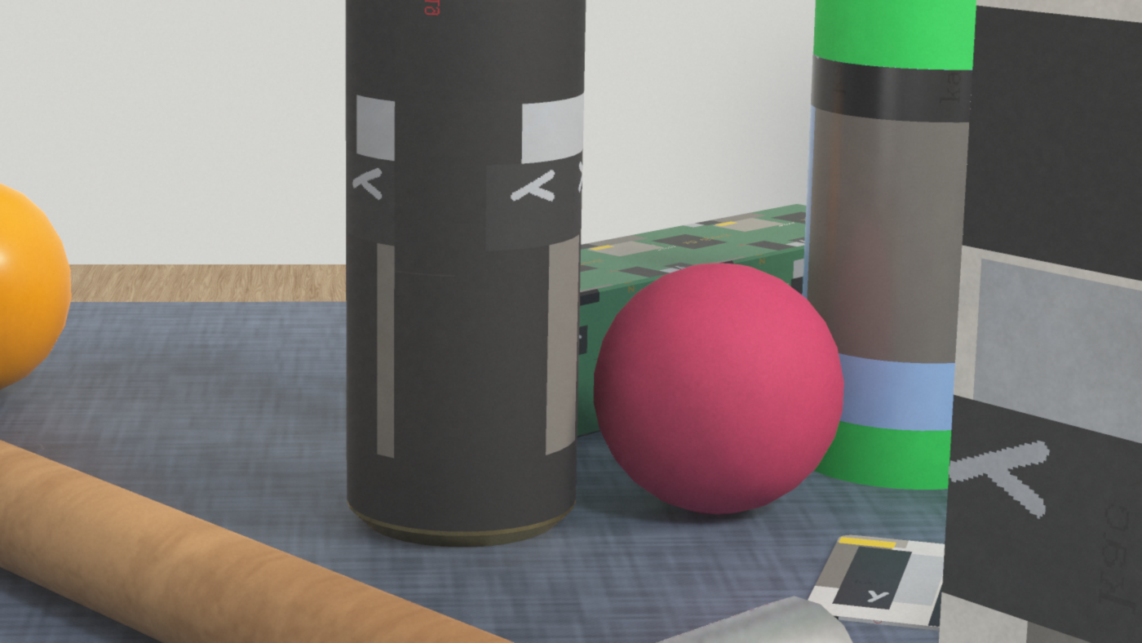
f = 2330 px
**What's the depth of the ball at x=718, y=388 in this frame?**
Approximately 516 millimeters

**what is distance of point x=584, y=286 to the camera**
Approximately 607 millimeters

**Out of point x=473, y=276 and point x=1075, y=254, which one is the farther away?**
Point x=473, y=276

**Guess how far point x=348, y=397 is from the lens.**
Approximately 528 millimeters

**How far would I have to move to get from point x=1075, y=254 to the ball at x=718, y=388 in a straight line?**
Approximately 243 millimeters

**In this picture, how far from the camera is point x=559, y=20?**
Approximately 500 millimeters

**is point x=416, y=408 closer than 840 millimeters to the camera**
Yes

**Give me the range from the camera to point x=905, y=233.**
Approximately 556 millimeters

